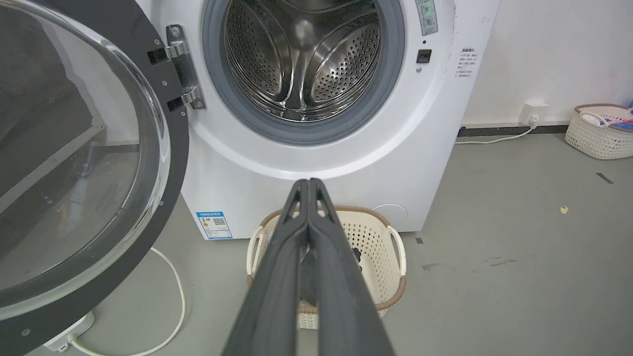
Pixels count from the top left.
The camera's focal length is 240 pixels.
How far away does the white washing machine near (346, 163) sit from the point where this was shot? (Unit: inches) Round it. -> 21 inches.
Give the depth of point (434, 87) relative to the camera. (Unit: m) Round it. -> 0.43 metres.
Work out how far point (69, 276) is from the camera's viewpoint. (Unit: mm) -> 238 millimetres.
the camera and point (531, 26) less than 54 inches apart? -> Yes.
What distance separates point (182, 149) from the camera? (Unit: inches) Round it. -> 16 inches.
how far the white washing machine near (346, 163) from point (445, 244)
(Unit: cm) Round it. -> 39 centimetres.
